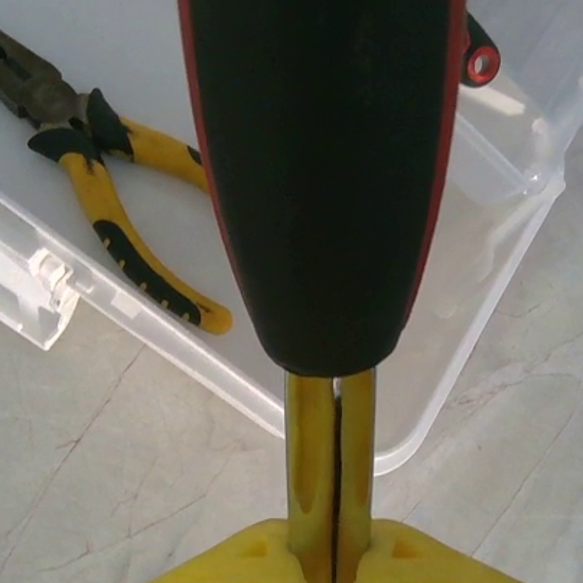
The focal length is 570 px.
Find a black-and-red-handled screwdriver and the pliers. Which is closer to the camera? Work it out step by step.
Black-and-red-handled screwdriver: pixel (321, 182), depth ≈ 4.8 cm
Pliers: pixel (104, 182), depth ≈ 20.6 cm
Depths: 4.8 < 20.6
Answer: black-and-red-handled screwdriver
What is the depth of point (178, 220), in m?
0.225
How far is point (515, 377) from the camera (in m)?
0.279
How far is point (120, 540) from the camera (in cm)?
20.4
